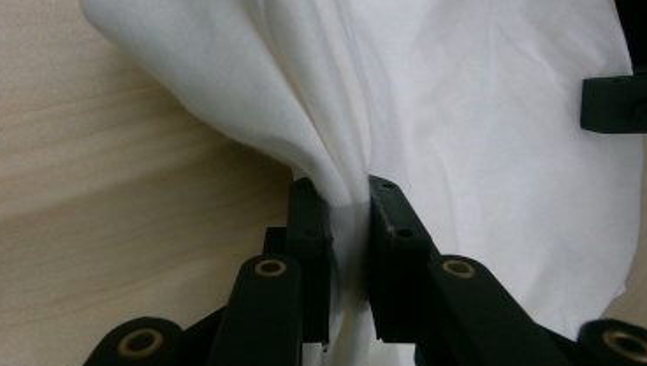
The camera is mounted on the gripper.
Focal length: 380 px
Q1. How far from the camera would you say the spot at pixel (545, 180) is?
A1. 180 millimeters

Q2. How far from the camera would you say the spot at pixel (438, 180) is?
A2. 155 millimeters

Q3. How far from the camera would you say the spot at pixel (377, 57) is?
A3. 141 millimeters

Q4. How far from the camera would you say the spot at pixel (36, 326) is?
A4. 103 millimeters

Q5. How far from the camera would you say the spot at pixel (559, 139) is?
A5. 181 millimeters

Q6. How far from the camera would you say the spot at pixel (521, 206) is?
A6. 173 millimeters

